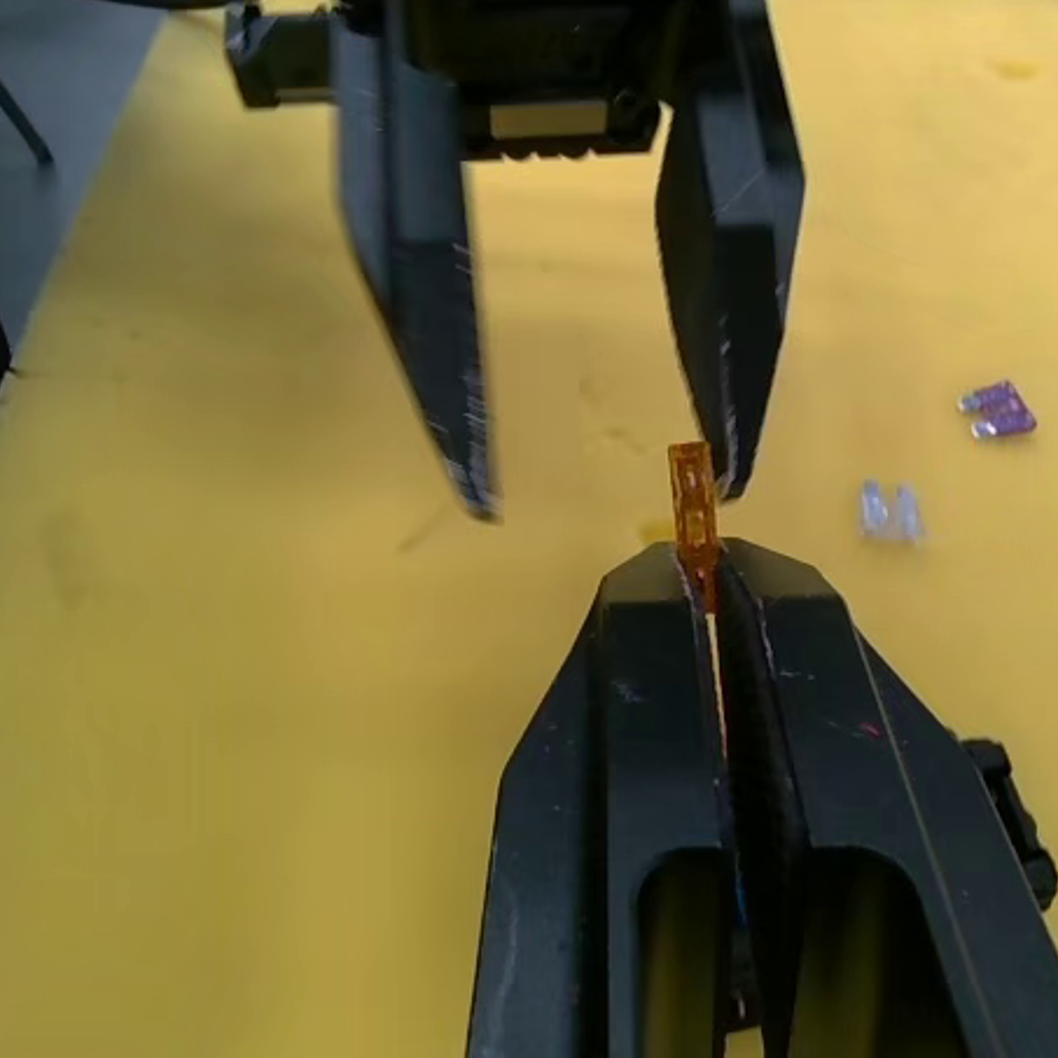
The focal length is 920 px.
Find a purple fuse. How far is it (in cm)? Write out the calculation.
Pixel: (996, 421)
Endpoints: (971, 421), (1027, 403)
Size in pixels = √((1027 − 971)² + (421 − 403)²) = 59 px
Real size ≈ 1.9 cm
Distance = focal length × real size ÷ size in pixels = 920 × 1.9 ÷ 59 = 29.6 cm
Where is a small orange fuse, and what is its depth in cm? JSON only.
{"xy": [687, 496], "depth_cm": 10.0}
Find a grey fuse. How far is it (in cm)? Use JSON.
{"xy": [891, 510], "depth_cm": 25.9}
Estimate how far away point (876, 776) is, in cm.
6.4
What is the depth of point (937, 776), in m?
0.065
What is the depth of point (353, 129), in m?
0.109
